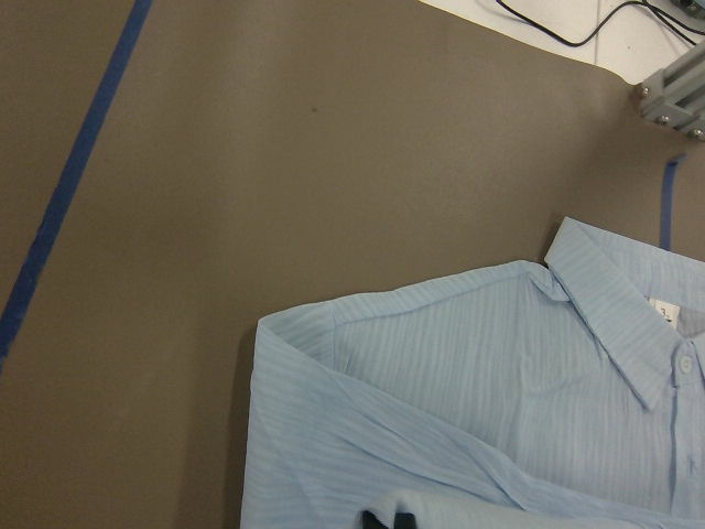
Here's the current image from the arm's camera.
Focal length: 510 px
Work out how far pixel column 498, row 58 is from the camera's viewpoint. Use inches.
15.2 in

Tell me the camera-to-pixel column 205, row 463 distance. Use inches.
10.4 in

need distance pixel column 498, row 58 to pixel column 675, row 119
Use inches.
5.9 in

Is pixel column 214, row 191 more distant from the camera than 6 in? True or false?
true

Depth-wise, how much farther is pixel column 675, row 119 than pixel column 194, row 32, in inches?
2.8 in

